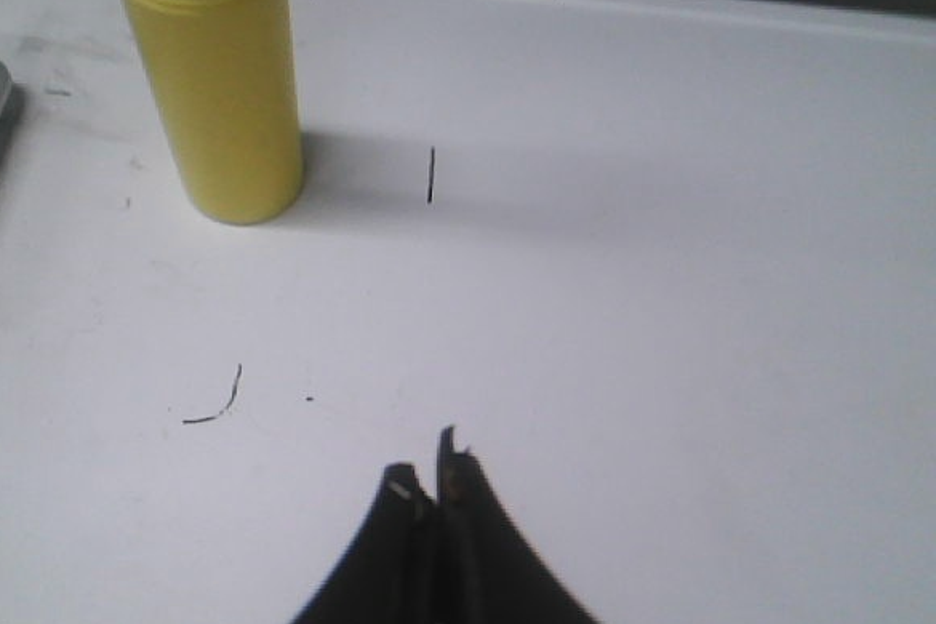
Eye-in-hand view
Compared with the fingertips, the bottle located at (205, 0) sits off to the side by 3 inches to the left.
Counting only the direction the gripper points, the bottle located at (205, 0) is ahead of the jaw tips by 8 inches.
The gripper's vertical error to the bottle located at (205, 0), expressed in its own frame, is 3 inches up.
